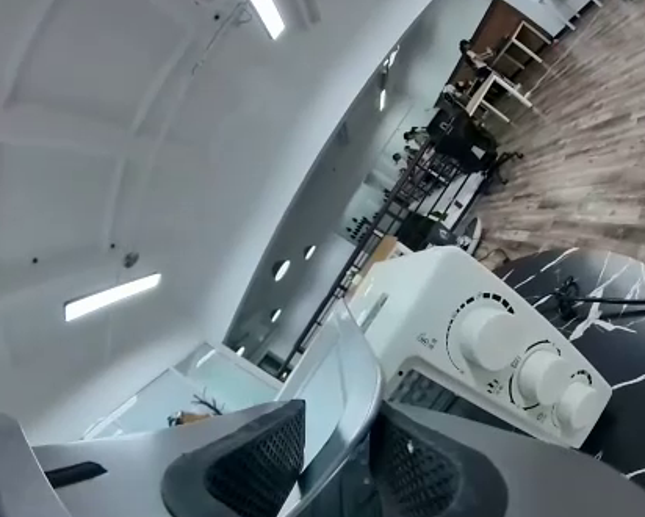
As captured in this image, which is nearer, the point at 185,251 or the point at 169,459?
the point at 169,459

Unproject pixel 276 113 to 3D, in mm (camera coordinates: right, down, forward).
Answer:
(-661, -2071, 3157)

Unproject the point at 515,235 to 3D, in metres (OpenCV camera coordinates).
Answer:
(1.468, -0.214, 1.508)

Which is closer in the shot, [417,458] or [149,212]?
[417,458]

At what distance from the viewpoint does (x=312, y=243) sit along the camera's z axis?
4.467 m

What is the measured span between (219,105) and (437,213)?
324.8 centimetres

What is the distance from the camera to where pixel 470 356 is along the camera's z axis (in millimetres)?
116

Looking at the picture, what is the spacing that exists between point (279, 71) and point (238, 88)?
2.024 ft

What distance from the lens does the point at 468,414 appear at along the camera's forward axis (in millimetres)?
266

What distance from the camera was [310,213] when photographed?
14.444 feet

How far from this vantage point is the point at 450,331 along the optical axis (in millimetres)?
124

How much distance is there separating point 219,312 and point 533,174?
4667 millimetres

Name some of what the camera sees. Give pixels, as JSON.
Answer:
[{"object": "black cable", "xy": [630, 301]}, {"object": "tray", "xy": [343, 389]}]

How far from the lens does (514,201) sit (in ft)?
5.887

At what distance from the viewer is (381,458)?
0.082 meters

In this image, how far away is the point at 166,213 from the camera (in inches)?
118.07

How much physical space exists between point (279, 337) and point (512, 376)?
4519 mm

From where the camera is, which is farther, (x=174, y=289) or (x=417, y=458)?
(x=174, y=289)
